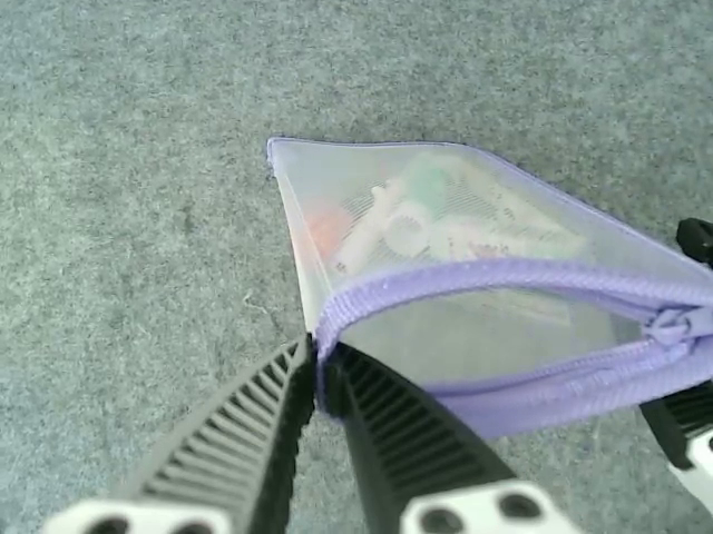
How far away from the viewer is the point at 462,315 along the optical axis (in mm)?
279

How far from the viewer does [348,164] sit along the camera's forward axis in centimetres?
29.9

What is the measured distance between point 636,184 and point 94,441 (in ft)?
1.19

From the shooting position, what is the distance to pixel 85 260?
0.30 m

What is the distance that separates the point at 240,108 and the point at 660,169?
269mm

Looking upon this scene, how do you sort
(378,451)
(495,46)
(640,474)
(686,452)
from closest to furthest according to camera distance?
1. (378,451)
2. (686,452)
3. (640,474)
4. (495,46)

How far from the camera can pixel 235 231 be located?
306 mm

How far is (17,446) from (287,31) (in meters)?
0.30

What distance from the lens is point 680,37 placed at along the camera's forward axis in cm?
33.4

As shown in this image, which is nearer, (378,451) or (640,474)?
(378,451)

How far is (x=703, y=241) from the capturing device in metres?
0.19

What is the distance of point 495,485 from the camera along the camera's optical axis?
0.08 m

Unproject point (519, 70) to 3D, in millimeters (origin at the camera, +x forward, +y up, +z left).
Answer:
(327, 127, -107)

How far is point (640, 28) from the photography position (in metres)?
0.33

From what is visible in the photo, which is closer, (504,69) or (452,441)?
(452,441)

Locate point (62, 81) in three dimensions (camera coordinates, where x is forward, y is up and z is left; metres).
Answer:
(0.314, 0.116, 0.181)

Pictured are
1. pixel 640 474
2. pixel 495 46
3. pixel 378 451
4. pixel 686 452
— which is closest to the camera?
pixel 378 451

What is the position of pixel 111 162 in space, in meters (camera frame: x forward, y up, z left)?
(0.308, 0.064, 0.148)

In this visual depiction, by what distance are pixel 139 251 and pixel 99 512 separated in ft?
0.83

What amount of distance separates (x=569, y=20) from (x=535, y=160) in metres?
0.10

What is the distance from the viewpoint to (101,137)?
31.0 cm

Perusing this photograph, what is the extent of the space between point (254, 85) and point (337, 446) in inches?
8.94
